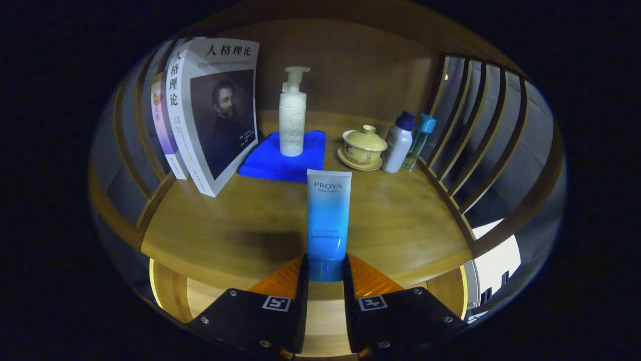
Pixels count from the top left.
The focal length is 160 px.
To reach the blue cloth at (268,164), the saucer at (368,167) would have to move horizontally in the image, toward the left.
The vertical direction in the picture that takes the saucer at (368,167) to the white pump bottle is up.
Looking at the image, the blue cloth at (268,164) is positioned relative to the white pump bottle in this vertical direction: down.
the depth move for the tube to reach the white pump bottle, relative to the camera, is farther
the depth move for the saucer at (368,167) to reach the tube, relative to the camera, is closer
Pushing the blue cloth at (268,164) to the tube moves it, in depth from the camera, closer
